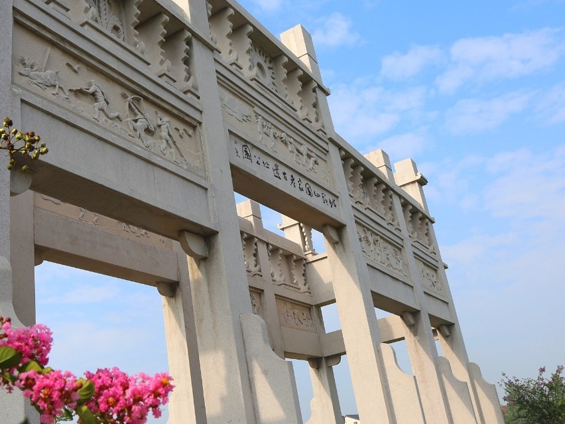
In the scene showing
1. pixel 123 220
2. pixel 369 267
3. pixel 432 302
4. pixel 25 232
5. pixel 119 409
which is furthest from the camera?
pixel 432 302

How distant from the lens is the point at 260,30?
1050cm

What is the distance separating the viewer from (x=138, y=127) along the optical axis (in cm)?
694

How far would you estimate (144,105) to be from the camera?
724 centimetres

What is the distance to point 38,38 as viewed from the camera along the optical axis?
6.08 metres

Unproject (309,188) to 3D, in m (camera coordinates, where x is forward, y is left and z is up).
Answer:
(10.63, -0.44, 0.40)

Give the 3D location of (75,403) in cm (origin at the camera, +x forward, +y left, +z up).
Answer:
(208, 68, -63)

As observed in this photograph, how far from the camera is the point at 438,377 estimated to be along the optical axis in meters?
13.8

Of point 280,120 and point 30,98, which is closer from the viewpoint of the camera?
point 30,98

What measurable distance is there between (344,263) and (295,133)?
2494 mm

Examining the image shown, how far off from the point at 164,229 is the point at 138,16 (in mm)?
2713

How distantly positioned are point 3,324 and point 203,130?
19.7 ft

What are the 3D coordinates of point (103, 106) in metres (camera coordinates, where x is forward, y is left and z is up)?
(6.52, 1.88, 1.10)

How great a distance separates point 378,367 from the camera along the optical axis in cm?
1078

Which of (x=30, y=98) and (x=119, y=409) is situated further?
(x=30, y=98)

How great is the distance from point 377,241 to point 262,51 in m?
4.85

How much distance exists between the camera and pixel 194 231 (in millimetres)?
7626

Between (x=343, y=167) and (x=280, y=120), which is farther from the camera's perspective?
(x=343, y=167)

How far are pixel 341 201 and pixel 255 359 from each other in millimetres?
4968

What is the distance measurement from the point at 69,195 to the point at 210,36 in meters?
3.81

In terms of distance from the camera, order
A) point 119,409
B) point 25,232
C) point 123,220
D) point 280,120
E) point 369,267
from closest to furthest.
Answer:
point 119,409 → point 123,220 → point 25,232 → point 280,120 → point 369,267

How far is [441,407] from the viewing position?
13.4 metres

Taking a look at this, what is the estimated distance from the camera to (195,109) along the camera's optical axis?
802 cm
